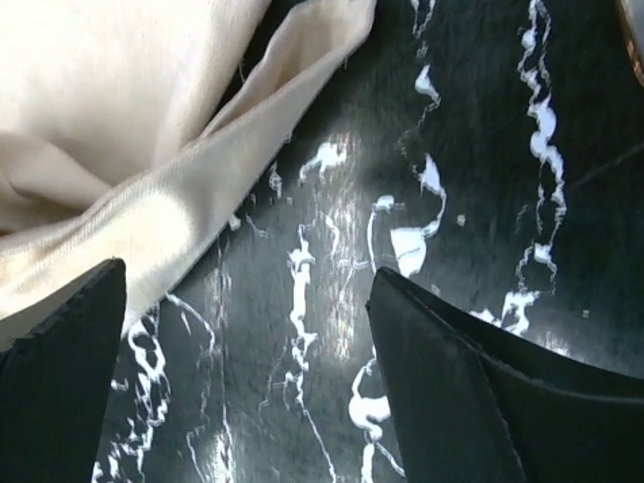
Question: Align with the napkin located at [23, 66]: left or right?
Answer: Left.

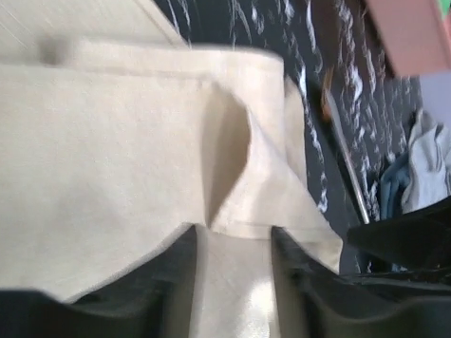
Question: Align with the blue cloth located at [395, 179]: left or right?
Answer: Right.

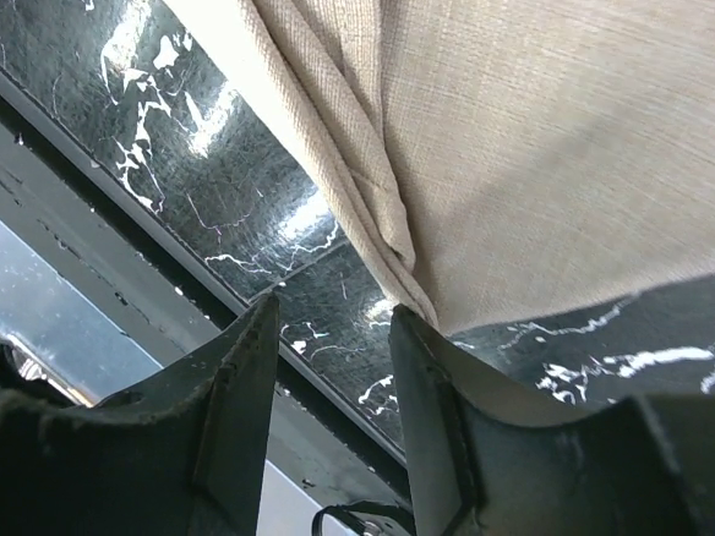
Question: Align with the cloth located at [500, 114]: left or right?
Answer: Right.

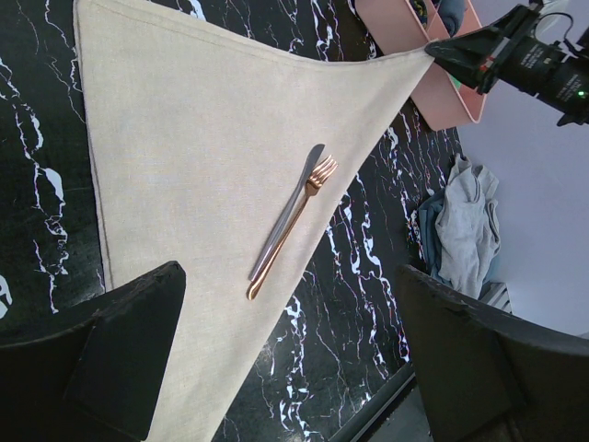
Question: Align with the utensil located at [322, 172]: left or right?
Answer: Right.

